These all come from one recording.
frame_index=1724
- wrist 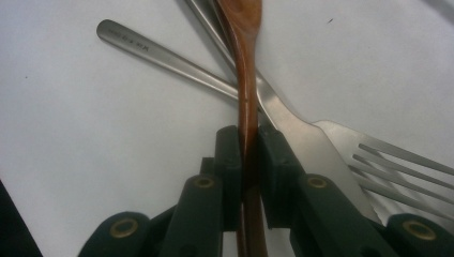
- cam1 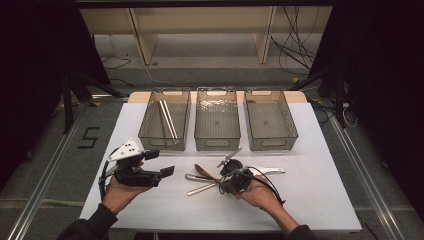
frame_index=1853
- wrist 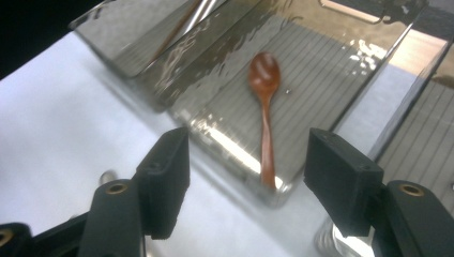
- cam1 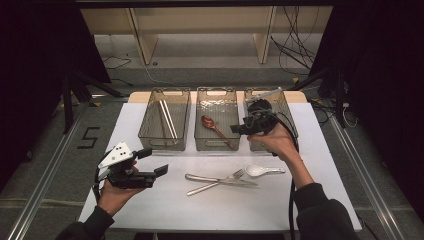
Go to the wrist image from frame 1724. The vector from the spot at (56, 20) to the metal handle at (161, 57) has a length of 8 cm.
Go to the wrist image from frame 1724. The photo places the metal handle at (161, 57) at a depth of 13 cm.
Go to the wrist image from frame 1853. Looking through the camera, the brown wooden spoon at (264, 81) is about 29 cm away.
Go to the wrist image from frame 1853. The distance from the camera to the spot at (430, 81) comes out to 28 cm.
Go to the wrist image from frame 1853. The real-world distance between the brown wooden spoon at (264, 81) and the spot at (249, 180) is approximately 12 cm.
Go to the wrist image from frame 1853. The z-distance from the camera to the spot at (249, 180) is 25 cm.
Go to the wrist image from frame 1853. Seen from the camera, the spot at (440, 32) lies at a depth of 31 cm.
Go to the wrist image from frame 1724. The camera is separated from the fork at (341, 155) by 11 cm.
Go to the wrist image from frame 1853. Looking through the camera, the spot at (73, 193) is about 28 cm away.
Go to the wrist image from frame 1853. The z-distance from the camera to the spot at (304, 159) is 25 cm.
